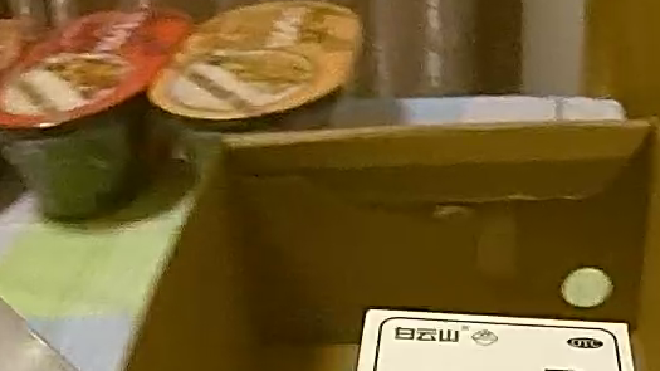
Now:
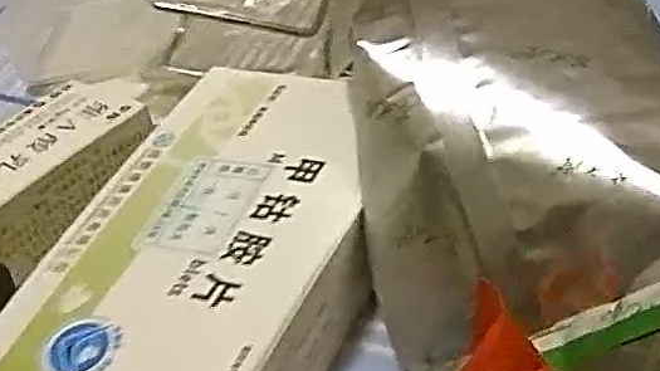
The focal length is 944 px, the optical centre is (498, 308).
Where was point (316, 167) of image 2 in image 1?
out of view
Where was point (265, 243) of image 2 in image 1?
out of view
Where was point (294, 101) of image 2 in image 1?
out of view
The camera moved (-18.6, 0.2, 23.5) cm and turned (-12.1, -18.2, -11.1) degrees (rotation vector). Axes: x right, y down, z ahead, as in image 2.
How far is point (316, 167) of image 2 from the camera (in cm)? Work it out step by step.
Same point in image 1: out of view, so can't triangulate
Estimated depth ≈ 22.6 cm
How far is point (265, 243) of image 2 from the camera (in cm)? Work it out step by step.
Same point in image 1: out of view, so can't triangulate
Estimated depth ≈ 20.9 cm
